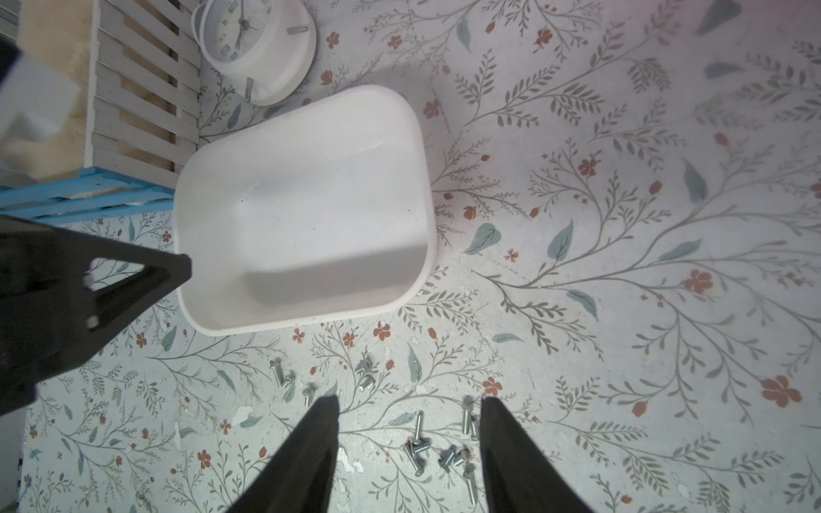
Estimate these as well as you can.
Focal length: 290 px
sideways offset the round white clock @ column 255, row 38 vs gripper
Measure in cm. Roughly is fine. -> Left: 15 centimetres.
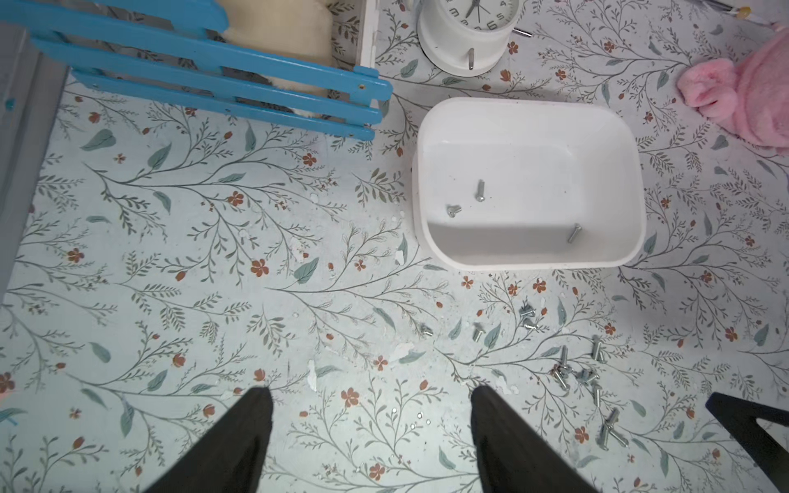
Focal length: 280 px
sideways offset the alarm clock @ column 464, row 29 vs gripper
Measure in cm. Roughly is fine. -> Right: 9 centimetres.
